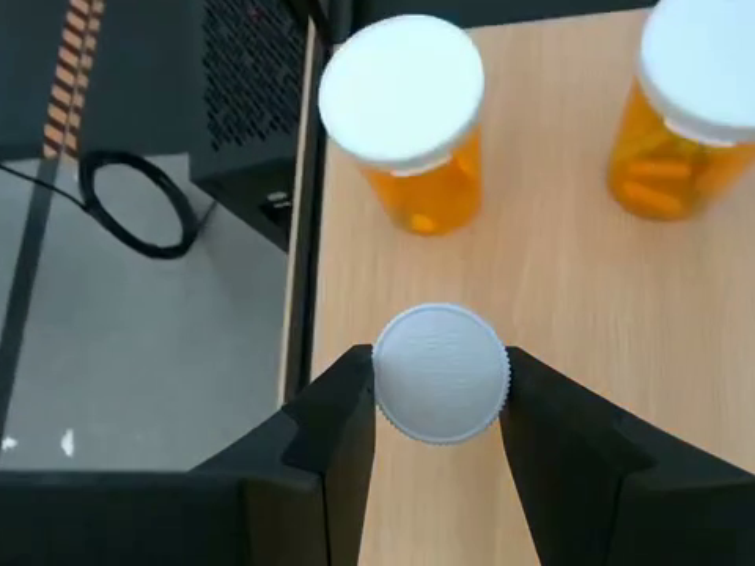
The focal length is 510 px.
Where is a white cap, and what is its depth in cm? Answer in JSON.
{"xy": [441, 362], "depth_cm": 9.4}
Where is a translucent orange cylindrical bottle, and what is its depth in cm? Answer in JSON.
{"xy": [746, 60], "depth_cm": 11.5}
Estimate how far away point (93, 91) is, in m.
1.452
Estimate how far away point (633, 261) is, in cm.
17.2
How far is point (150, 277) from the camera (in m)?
1.254
